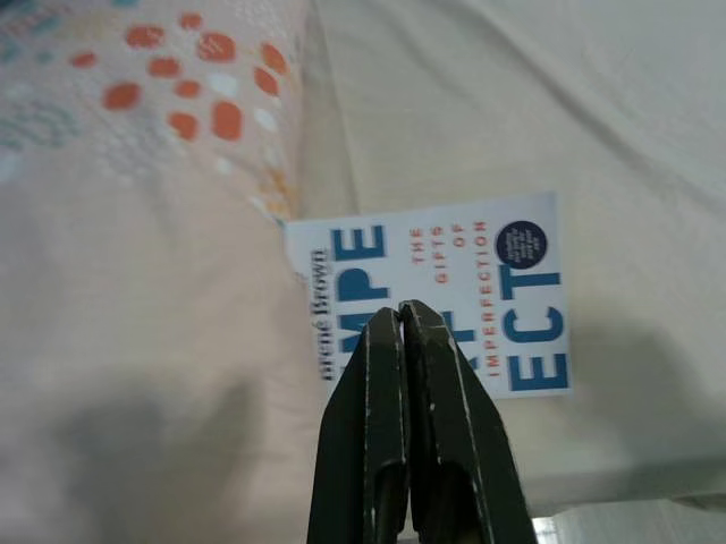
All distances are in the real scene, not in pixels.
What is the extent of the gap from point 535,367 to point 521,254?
0.271 ft

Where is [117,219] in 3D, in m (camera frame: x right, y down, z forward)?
(-0.161, -0.035, 0.295)

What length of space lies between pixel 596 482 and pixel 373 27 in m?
0.53

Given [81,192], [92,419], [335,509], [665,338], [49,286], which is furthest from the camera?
[665,338]

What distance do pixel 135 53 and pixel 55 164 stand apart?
127mm

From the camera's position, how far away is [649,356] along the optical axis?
0.35 metres

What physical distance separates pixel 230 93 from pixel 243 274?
0.543 ft

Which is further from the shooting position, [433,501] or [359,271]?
[359,271]

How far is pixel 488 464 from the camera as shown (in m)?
0.07

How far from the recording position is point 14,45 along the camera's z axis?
394 millimetres

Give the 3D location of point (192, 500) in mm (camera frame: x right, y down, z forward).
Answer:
(-92, 119, 241)

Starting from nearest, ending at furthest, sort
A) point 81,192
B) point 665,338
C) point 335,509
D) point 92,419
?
point 335,509 → point 92,419 → point 81,192 → point 665,338

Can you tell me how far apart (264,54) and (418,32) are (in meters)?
0.21

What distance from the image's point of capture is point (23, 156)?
0.32 meters

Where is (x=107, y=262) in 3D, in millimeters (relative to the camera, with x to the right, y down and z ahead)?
(-159, -7, 280)

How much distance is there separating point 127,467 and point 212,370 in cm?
6.4

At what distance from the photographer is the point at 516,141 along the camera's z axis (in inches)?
17.79

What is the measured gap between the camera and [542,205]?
1.081 feet

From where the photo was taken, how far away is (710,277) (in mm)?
372

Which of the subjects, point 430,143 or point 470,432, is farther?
point 430,143

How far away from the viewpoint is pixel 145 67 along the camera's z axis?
0.37 metres

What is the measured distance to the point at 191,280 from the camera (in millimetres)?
290

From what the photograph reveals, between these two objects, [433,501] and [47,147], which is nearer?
[433,501]
